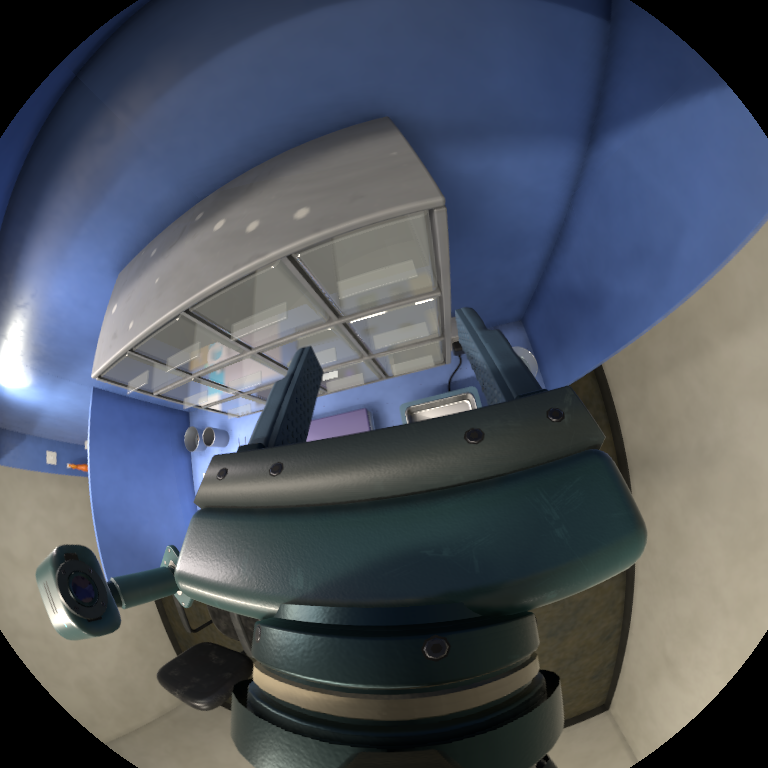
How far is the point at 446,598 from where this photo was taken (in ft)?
0.111

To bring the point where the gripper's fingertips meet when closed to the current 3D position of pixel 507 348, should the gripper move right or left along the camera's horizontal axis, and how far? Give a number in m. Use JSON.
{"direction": "right", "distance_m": 0.048}

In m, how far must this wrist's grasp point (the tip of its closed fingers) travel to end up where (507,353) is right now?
0.072

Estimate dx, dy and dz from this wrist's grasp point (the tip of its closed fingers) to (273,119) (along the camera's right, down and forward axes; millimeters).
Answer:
(-101, -216, 0)

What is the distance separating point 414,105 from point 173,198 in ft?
0.874

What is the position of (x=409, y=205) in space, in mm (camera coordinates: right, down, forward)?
(14, -99, 130)

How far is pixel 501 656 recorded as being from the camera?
23 millimetres

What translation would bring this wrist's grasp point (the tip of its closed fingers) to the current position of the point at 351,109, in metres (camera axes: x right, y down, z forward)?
(-0.030, -0.228, 0.009)

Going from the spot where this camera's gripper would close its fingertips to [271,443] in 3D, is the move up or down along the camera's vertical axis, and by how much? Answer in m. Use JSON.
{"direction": "down", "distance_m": 0.046}

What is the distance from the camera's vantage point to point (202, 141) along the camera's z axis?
144mm

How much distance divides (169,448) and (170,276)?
2.792ft

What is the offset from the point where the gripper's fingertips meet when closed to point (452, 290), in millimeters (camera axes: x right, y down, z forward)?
(132, -157, 348)

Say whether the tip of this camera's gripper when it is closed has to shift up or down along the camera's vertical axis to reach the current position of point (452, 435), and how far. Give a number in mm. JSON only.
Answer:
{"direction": "down", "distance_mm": 35}

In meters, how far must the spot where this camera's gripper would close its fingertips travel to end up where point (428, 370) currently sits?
0.564

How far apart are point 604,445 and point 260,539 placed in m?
1.713

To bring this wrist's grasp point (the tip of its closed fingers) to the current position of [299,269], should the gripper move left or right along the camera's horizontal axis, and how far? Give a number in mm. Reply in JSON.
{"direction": "left", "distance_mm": 58}

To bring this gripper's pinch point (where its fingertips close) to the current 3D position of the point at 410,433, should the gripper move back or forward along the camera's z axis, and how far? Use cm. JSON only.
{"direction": "back", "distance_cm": 8.6}

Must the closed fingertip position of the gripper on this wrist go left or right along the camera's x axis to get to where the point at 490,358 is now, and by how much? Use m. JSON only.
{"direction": "right", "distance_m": 0.040}

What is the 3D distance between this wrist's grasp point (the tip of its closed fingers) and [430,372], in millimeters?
562

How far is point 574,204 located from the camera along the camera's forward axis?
0.277 m
